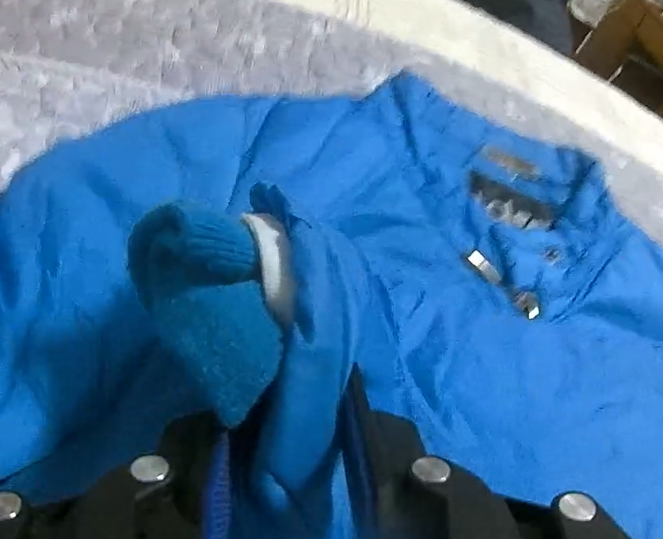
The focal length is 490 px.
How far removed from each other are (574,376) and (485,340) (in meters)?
0.060

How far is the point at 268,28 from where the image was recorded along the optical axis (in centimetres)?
31.5

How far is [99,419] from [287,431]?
75 millimetres

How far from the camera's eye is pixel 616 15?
2.174 meters

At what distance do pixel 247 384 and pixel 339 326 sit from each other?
2.2 cm

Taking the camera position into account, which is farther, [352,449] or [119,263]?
[119,263]

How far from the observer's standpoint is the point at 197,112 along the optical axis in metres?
0.216

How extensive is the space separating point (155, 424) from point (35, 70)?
0.218 meters

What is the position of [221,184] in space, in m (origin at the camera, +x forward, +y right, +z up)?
(0.203, -0.047, 0.037)

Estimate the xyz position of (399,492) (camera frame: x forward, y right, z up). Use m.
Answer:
(0.075, 0.012, -0.037)

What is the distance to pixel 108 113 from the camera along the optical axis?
0.225 m

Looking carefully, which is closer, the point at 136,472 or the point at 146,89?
the point at 136,472

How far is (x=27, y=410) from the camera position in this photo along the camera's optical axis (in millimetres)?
111

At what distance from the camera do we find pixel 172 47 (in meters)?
0.270

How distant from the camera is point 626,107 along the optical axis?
1.715ft

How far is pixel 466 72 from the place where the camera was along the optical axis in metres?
0.373

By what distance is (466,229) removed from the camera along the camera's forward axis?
250 millimetres

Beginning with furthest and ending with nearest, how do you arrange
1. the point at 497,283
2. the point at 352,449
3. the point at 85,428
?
the point at 497,283 > the point at 85,428 > the point at 352,449

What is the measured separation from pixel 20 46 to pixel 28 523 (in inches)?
11.21

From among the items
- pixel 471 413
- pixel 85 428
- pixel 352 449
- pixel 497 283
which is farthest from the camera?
pixel 497 283

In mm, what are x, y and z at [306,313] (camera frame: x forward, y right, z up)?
(92, -5, -8)

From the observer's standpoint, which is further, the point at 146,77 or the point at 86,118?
the point at 146,77

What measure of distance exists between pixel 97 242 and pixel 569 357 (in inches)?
9.07
